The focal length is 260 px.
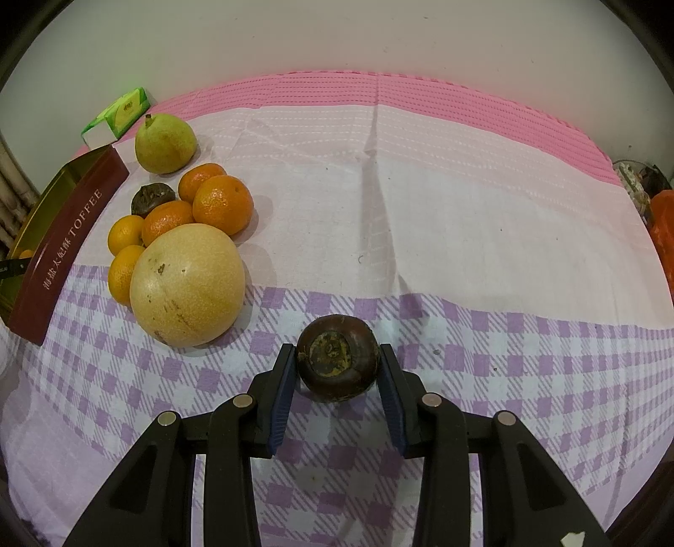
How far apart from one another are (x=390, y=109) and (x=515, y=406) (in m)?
0.306

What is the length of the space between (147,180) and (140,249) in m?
0.136

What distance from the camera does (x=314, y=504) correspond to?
0.301 ft

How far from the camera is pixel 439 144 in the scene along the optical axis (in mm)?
212

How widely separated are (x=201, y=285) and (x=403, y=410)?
0.309ft

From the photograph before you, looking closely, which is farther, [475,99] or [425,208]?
[475,99]

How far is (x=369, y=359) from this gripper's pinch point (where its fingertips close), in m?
0.027

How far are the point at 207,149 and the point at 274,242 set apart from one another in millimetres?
161

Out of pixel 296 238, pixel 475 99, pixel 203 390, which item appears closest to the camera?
pixel 203 390

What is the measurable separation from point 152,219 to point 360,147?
17.6cm

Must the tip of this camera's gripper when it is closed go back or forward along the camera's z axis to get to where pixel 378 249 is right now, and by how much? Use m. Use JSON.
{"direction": "forward", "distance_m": 0.022}

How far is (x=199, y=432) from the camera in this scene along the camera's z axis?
0.065 m

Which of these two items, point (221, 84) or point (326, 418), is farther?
point (221, 84)

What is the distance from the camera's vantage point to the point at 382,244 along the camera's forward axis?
0.151 meters

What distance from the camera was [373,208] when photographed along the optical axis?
0.167 m

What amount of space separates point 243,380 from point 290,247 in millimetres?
83

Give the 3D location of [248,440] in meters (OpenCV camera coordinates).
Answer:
(-0.026, 0.046, 0.064)

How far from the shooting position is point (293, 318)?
0.137 meters

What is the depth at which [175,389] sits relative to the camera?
117 mm

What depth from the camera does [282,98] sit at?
270 mm

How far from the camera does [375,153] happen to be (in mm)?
197

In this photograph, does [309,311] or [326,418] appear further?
[309,311]

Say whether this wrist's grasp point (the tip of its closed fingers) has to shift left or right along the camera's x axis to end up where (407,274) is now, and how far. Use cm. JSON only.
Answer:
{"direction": "right", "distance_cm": 3.8}

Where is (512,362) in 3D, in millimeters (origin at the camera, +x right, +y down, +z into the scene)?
(102, 44, 120)

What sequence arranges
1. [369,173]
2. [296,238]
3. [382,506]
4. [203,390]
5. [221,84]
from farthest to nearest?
[221,84] → [369,173] → [296,238] → [203,390] → [382,506]

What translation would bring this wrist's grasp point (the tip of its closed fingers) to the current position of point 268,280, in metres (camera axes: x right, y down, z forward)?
(-0.040, -0.040, 0.018)

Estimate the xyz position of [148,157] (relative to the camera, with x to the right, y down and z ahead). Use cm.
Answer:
(-17.4, -12.0, 17.2)
